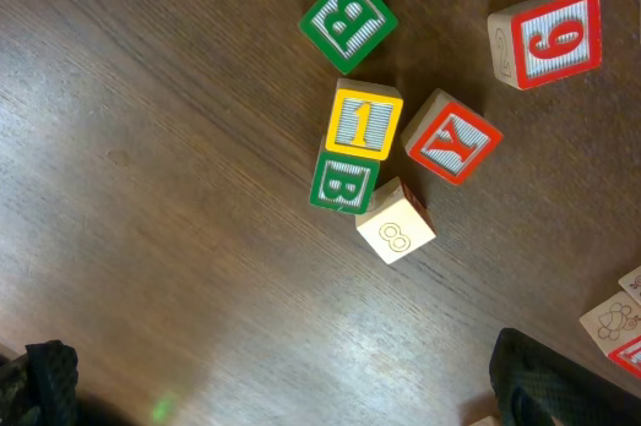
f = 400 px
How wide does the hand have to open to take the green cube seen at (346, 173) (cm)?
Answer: 3.0 centimeters
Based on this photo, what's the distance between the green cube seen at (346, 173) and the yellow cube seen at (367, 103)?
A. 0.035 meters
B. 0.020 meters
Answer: A. 0.035 meters
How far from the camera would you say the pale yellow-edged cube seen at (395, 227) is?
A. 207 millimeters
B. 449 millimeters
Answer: A. 207 millimeters
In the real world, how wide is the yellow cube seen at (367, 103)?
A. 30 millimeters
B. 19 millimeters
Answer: A. 30 millimeters
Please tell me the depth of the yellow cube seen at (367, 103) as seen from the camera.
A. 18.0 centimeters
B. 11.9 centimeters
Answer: A. 18.0 centimeters
